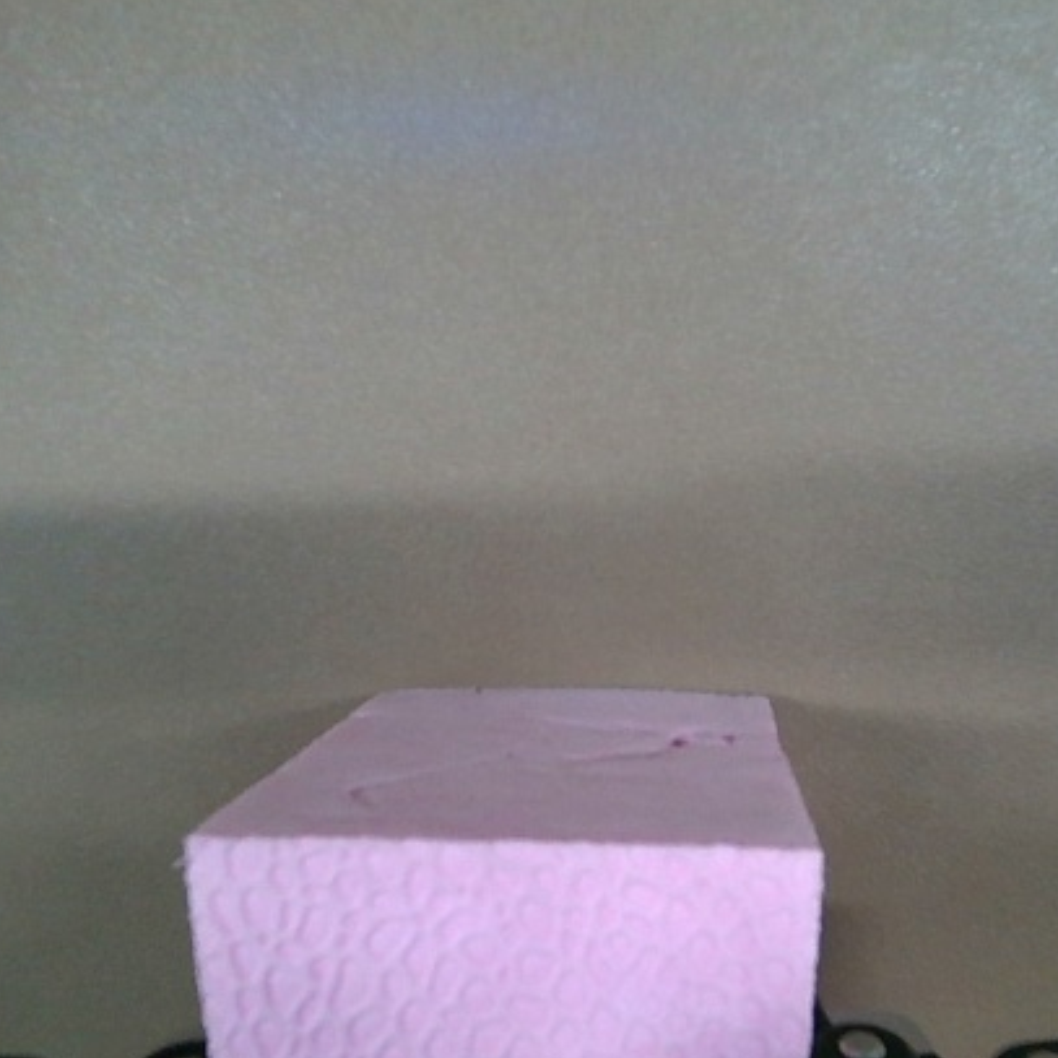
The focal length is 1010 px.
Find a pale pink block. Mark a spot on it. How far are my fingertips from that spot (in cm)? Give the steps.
Where the fingertips would meet: at (563, 944), depth ≈ 16.4 cm
Pale pink block: at (510, 905), depth ≈ 9.7 cm
Ahead = object depth − fingertip depth = 9.7 − 16.4 = -6.7 cm
Right of the fingertips ≈ -0.1 cm
Down from the fingertips ≈ -2.8 cm
Total distance = √(ahead² + right² + down²) = √((-6.7)² + (-0.1)² + (-2.8)²) = 7.3 cm
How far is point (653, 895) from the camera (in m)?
0.096
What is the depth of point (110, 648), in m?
0.159
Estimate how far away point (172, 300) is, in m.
0.147
